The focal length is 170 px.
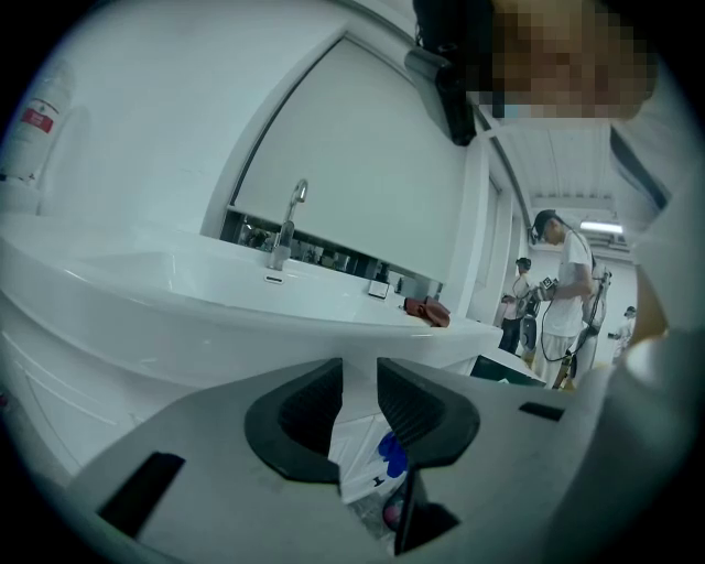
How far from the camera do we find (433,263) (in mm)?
1226

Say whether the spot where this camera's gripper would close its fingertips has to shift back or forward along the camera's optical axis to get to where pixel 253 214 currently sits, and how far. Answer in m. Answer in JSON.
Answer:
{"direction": "forward", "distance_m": 0.516}

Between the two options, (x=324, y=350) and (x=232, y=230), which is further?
(x=232, y=230)

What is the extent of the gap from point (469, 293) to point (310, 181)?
57.93 inches

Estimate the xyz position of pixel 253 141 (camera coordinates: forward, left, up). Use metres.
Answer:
(0.513, 0.422, 0.589)

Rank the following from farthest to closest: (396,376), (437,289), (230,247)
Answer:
1. (437,289)
2. (230,247)
3. (396,376)

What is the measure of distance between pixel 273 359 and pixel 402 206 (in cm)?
112.8

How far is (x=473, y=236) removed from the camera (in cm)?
125.5

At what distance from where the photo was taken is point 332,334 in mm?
105

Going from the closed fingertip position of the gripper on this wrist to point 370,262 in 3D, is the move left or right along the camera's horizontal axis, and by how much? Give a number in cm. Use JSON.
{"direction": "right", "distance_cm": 8.8}

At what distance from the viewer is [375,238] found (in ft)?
3.071

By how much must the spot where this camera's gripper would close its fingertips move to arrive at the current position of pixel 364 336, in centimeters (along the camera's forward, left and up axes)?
(0.3, 0.1, 1.4)

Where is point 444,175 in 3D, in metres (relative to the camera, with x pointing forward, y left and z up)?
(1.220, -0.799, 0.935)

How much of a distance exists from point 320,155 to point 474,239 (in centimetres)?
135.8

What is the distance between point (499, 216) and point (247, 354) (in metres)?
3.095

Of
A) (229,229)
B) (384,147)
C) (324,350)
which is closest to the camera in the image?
(324,350)

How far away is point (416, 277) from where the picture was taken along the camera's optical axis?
1.157 metres

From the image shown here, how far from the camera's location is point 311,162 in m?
0.706

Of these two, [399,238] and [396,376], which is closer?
[396,376]

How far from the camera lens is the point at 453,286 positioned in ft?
4.192

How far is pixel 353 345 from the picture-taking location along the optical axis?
0.110 metres

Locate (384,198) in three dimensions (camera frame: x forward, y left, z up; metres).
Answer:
(0.938, -0.187, 0.500)

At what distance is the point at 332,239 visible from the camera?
81.3 centimetres

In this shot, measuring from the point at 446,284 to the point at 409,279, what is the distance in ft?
1.514

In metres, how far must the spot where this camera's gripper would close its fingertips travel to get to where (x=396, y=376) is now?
0.033

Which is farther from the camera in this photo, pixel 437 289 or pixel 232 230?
pixel 437 289

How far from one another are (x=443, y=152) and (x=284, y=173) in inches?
56.98
